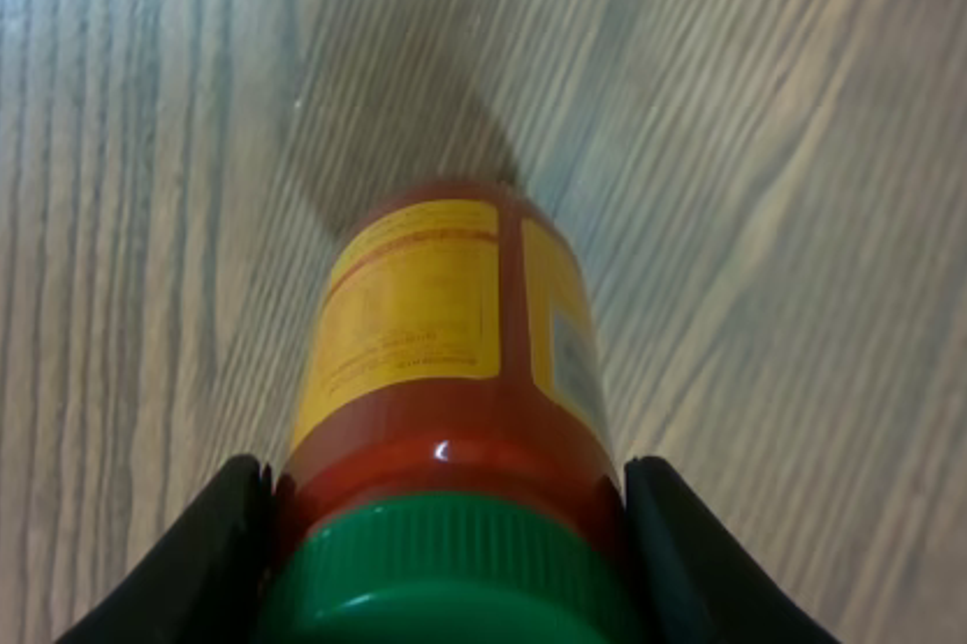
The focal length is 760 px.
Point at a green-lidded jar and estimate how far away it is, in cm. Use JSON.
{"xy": [437, 566], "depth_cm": 6.7}
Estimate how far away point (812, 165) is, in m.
0.249
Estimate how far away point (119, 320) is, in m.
0.245
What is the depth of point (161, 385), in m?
0.252
